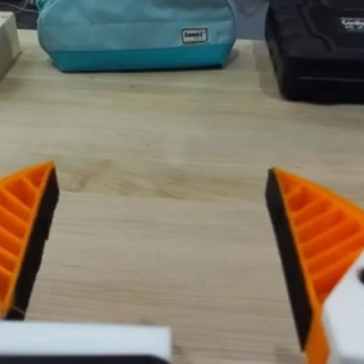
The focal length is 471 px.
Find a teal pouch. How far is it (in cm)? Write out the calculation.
Pixel: (138, 19)
Edges: (36, 26), (235, 19)
Apparent size = sqrt((235 - 36)^2 + (26 - 19)^2) = 199 px
Real size: about 23.6 cm
Depth = focal length * real size / apparent size = 471 * 23.6 / 199 = 55.9 cm
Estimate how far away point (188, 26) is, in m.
0.557
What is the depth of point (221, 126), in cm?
48.4
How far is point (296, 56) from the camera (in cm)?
49.0
